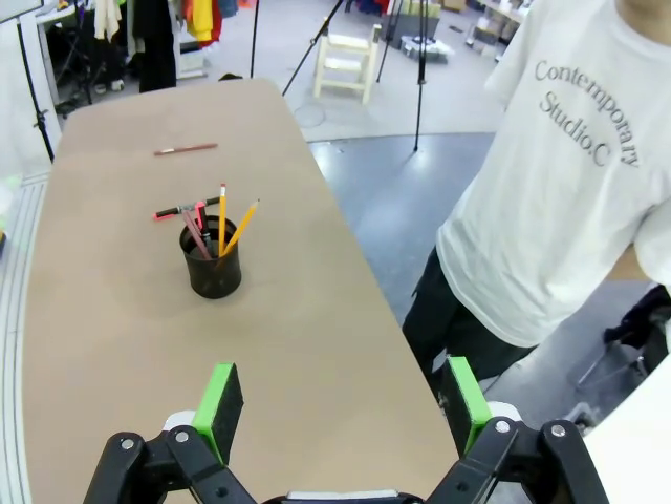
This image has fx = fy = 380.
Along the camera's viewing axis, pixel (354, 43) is 2.56 meters out.
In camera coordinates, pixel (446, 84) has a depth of 3.34 meters.
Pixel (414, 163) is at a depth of 2.40 meters.
